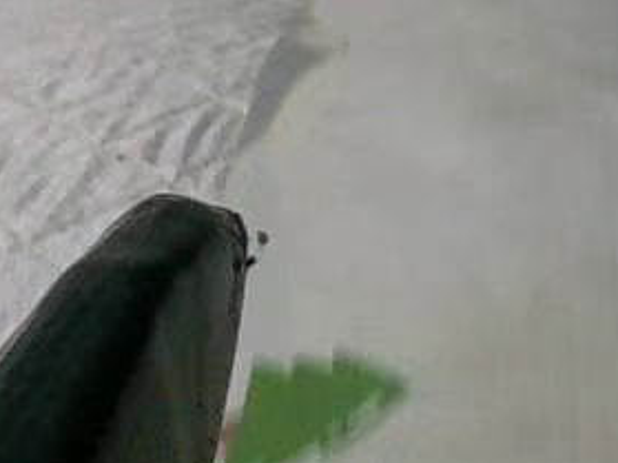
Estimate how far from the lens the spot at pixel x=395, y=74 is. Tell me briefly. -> I'd say 0.312 m.
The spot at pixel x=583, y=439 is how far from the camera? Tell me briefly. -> Its depth is about 0.170 m.
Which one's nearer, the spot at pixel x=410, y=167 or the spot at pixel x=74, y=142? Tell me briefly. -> The closer one is the spot at pixel x=410, y=167.
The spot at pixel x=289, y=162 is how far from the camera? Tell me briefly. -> It's roughly 0.316 m from the lens.
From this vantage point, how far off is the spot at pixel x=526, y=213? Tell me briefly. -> Close to 0.221 m.
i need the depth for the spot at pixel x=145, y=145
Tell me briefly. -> 0.672 m from the camera.
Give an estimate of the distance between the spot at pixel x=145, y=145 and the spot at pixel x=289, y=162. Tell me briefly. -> 0.374 m
